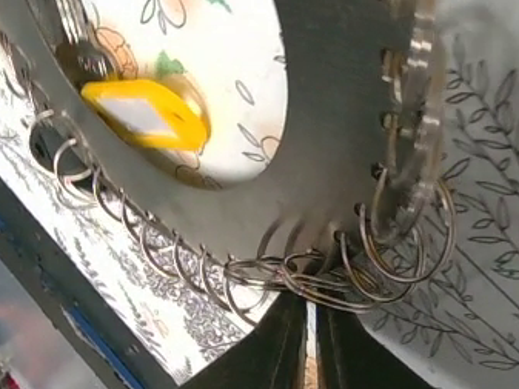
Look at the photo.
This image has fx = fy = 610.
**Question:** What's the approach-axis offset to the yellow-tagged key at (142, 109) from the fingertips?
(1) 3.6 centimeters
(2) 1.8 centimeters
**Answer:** 1

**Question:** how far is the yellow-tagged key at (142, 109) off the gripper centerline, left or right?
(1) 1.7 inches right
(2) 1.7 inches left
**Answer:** 2

